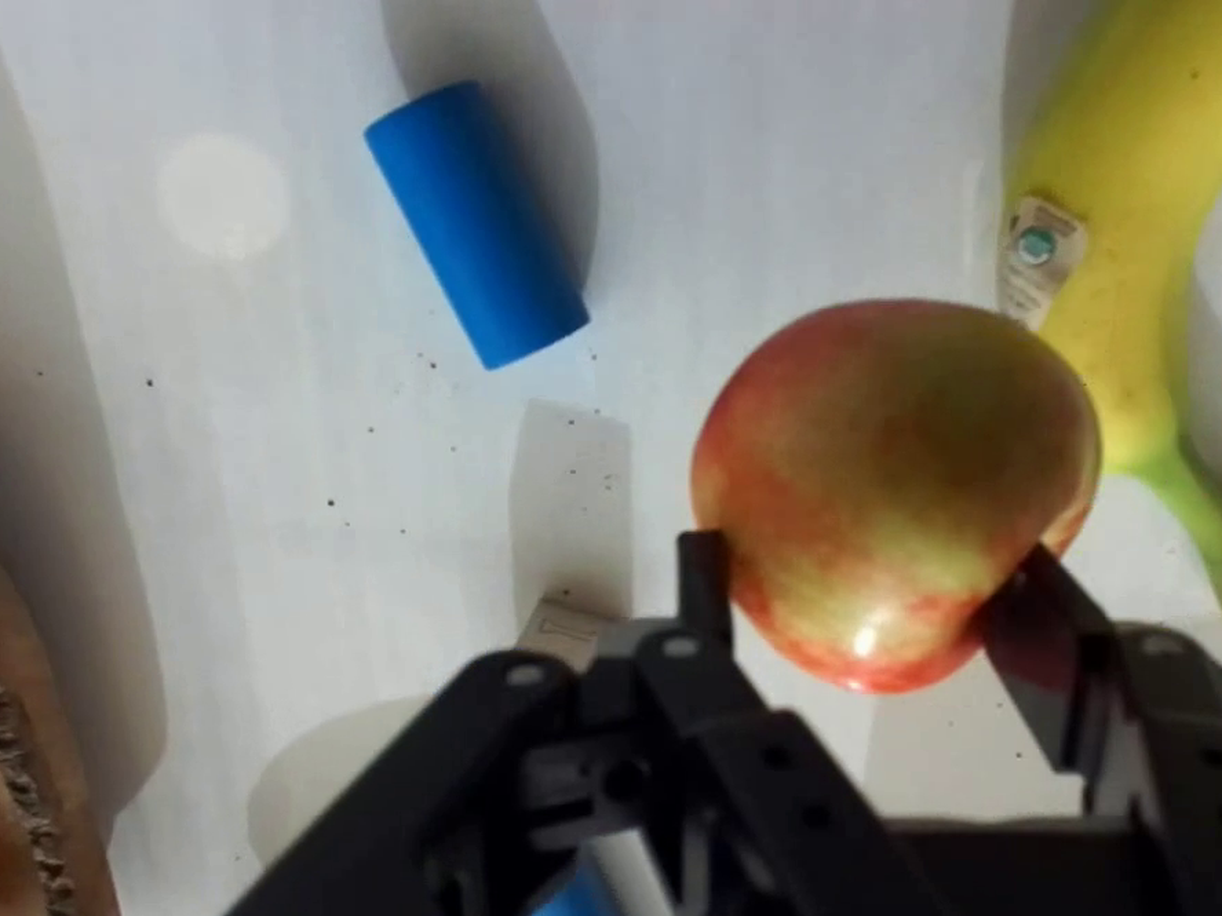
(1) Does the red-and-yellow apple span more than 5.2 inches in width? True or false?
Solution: false
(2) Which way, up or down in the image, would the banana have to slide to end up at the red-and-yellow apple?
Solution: down
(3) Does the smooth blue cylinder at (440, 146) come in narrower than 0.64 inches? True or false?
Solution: false
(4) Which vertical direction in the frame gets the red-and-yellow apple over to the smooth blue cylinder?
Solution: up
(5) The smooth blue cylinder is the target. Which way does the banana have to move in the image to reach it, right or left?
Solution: left
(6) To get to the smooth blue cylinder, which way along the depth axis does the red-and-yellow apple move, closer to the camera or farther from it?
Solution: farther
